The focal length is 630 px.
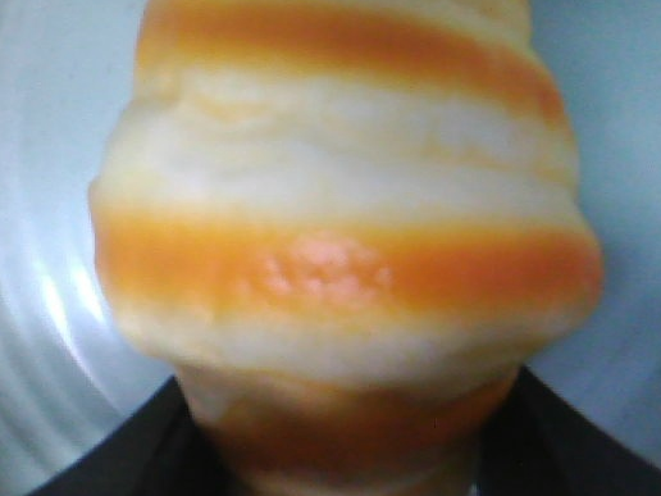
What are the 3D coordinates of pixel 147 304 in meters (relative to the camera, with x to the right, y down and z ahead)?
(-0.022, 0.007, 0.078)

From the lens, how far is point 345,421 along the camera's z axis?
7.8cm

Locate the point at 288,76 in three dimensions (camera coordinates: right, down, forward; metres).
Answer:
(-0.005, -0.020, 0.074)

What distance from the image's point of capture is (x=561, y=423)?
0.085 meters

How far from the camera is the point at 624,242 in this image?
0.126m

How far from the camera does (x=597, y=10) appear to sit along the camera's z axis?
0.120 metres

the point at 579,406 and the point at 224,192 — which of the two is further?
the point at 579,406

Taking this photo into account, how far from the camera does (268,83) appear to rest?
0.075m

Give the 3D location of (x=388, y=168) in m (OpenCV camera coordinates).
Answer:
(0.007, -0.009, 0.074)

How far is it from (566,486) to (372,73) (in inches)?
2.04

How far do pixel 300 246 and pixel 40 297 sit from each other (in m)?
0.080

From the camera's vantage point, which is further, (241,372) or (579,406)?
(579,406)

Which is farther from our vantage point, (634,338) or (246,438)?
(634,338)

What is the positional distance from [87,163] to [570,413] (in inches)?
3.87

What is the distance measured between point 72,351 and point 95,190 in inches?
2.26

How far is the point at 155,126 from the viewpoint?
0.261 ft

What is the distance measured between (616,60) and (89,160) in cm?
10.6

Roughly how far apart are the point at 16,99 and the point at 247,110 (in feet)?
0.231

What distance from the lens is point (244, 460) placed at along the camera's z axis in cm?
7.8

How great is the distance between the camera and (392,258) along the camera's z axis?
72mm

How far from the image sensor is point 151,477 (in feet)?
0.247
